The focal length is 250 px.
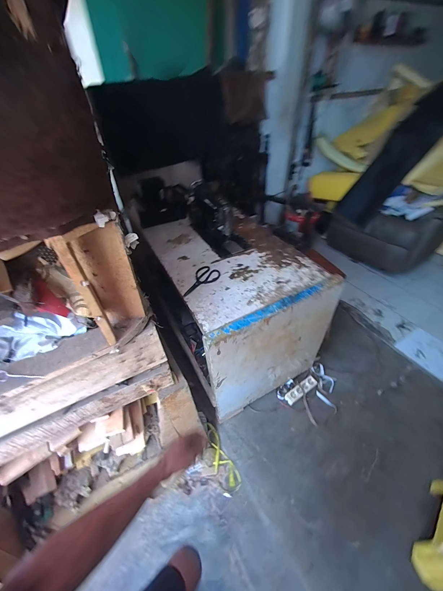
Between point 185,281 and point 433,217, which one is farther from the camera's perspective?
point 433,217

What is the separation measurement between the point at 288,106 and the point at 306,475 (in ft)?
6.931

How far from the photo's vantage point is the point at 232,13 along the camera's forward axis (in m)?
1.739

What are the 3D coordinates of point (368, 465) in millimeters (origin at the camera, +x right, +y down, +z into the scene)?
(663, 765, 1109)

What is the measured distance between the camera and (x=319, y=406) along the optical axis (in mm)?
1307

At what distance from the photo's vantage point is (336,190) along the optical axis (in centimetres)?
206.1

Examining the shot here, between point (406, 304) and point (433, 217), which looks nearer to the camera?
point (433, 217)

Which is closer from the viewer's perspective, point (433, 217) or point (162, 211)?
point (162, 211)

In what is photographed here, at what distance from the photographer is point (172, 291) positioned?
1.476 meters

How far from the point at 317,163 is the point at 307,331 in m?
1.658

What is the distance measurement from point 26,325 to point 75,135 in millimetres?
435

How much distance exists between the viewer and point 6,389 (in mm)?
527

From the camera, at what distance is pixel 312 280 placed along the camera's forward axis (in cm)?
97.7

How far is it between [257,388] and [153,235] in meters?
0.926

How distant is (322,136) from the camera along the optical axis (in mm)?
2004

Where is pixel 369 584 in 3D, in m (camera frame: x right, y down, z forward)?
(0.493, 0.960, 0.818)

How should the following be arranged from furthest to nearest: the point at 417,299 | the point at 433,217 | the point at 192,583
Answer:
1. the point at 417,299
2. the point at 433,217
3. the point at 192,583

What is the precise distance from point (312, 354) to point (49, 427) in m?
1.141

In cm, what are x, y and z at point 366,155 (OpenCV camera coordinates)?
(114.7, -111.0, 195.1)

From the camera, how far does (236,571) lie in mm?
945

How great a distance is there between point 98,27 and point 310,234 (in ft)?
6.594

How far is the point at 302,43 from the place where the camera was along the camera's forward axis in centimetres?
141.7

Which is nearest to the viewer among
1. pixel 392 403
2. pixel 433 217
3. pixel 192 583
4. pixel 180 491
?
pixel 192 583
